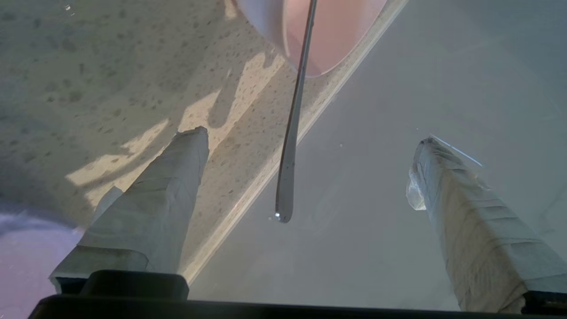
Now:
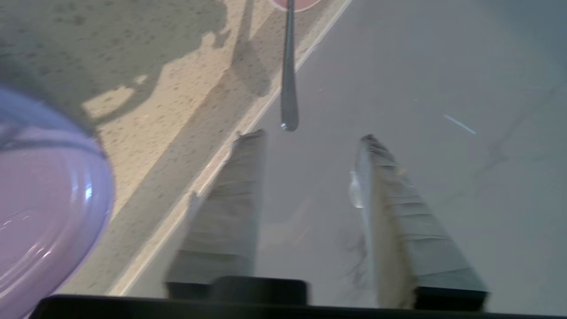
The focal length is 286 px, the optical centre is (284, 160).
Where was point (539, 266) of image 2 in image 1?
out of view
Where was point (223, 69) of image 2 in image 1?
[233, 121]
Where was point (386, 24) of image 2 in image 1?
[410, 75]
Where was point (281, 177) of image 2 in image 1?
[298, 243]
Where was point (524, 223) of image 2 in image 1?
out of view
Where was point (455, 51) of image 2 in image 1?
[487, 107]
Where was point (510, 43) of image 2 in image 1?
[548, 101]
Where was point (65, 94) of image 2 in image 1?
[55, 176]
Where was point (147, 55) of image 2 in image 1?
[152, 120]
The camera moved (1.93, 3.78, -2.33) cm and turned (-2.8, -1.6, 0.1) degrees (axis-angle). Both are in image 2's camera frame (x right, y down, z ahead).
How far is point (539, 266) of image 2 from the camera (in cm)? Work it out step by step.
In image 1: out of view, so can't triangulate
Depth by eye ≈ 19.2 cm
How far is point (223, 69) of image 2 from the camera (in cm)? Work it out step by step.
In image 1: (233, 121)
Lens distortion: small
Corrected for the turn = (233, 121) rotated by (2.8, 1.6, -0.1) degrees = (241, 107)
Parallax in y = 107 − 69 = 38 px
Pixels from centre = 107 − 160 = -53 px
Depth = (focal length × move down − pixels from centre × move ahead) ÷ parallax = (286 × 3.78 − (-53) × (-2.33)) ÷ 38 = (1081.08 − 123.49) ÷ 38 = 957.59 ÷ 38 = 25.2 cm
